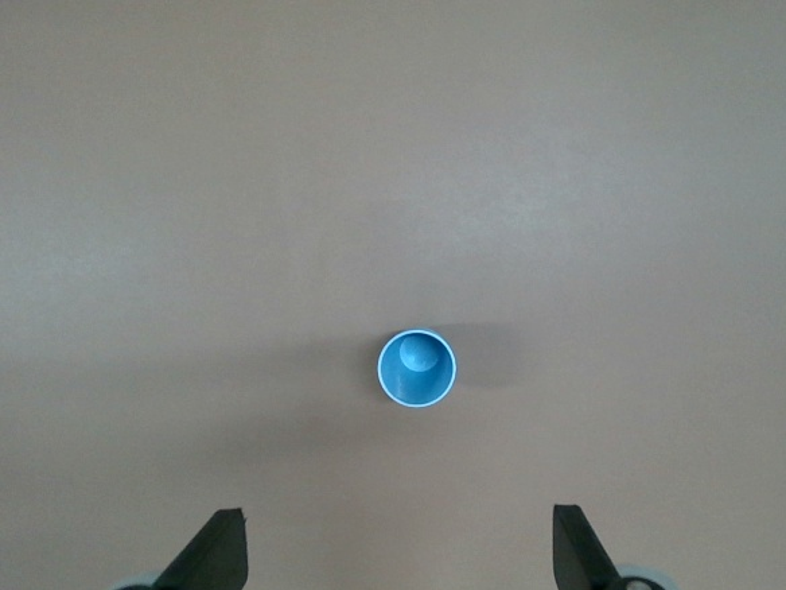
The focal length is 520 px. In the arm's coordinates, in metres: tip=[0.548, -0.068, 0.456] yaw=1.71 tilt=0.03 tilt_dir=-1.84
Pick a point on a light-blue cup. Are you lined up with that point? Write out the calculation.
Light-blue cup: at (417, 367)
Where the gripper would land: (432, 338)
Error right in the image ≈ -0.017 m
Error up in the image ≈ -0.035 m
Image right, in the arm's axes = (cos(yaw), sin(yaw)) = (cos(1.71), sin(1.71)) = (-0.139, 0.990)
Image up, in the arm's axes = (-sin(yaw), cos(yaw)) = (-0.990, -0.139)
Move = error right × image right + error up × image up = -0.017 × (-0.139, 0.990) + (-0.035) × (-0.990, -0.139) = (0.037, -0.012) m
Goal = tip + move = (0.548, -0.068) + (0.037, -0.012) = (0.585, -0.080) m
Length of the move = √(0.037² + (-0.012)²) = 0.039 m
Lined up (within 0.02 m)? 0.039 ≥ 0.02, so no
